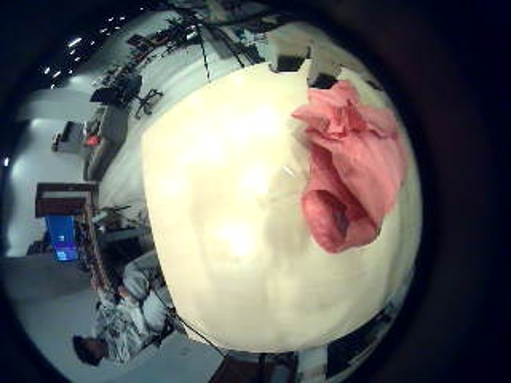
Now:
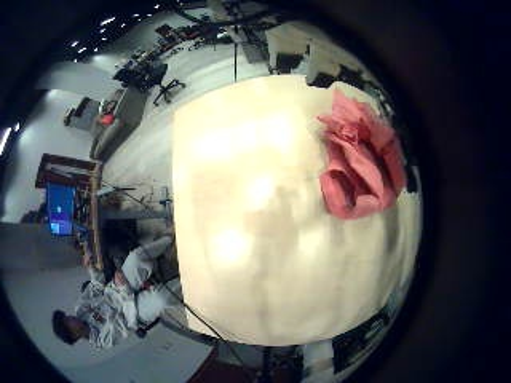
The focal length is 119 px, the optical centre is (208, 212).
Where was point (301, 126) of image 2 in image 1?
[261, 133]
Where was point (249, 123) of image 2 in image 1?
[205, 142]
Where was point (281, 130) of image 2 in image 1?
[238, 143]
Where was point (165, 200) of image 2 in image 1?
hidden
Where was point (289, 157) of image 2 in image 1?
[248, 175]
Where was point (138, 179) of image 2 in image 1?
[132, 195]
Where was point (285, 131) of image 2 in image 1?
[242, 144]
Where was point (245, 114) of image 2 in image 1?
[200, 131]
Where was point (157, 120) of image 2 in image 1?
[141, 134]
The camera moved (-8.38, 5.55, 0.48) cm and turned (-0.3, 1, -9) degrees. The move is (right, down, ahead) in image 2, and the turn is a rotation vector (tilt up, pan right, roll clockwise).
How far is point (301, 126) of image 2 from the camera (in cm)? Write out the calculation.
In image 1: (261, 133)
Lens distortion: too large to triangulate
Depth ≈ 17.7 cm
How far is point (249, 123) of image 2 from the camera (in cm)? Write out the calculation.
In image 1: (205, 142)
Lens distortion: too large to triangulate
Depth ≈ 23.0 cm
